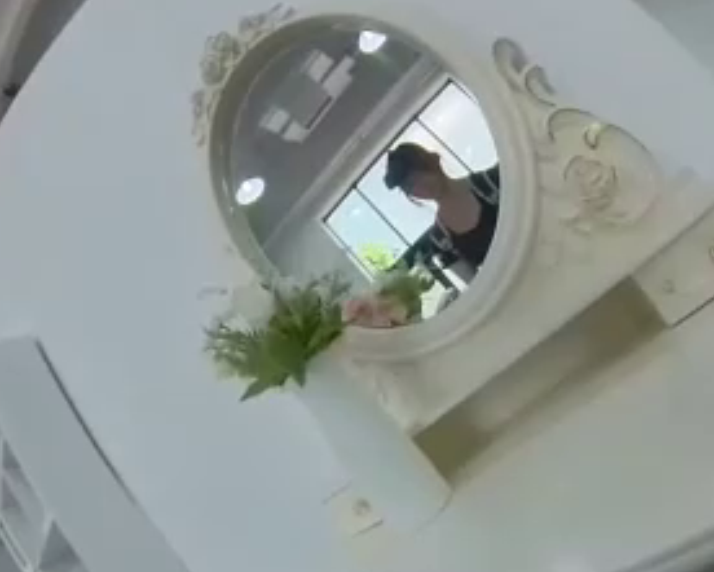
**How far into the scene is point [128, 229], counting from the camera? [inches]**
35.3 inches, roughly.

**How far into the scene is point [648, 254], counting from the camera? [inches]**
13.6 inches, roughly.

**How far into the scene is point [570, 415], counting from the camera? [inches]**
14.4 inches, roughly.

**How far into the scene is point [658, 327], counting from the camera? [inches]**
14.4 inches, roughly.

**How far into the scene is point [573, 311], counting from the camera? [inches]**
15.3 inches, roughly.

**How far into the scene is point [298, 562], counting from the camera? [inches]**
29.0 inches, roughly.

